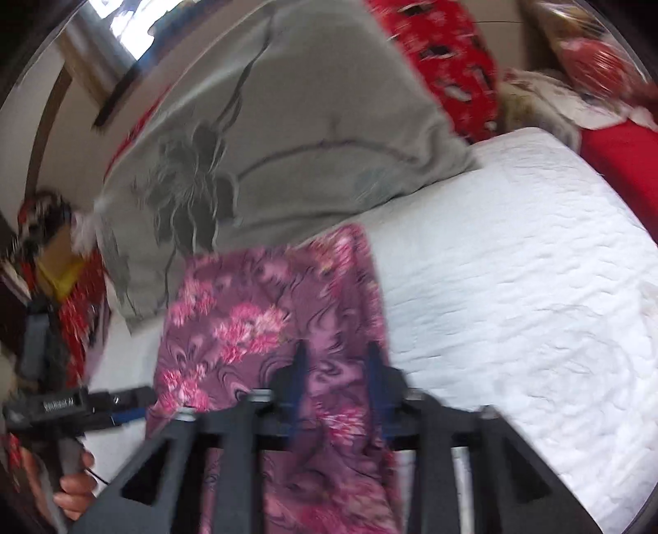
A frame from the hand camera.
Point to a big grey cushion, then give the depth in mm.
(x=309, y=123), 194 mm
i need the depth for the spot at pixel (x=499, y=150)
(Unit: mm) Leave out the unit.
217
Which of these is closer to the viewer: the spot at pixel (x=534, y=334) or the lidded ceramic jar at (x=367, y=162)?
Not in frame
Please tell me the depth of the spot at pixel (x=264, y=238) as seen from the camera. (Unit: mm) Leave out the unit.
266
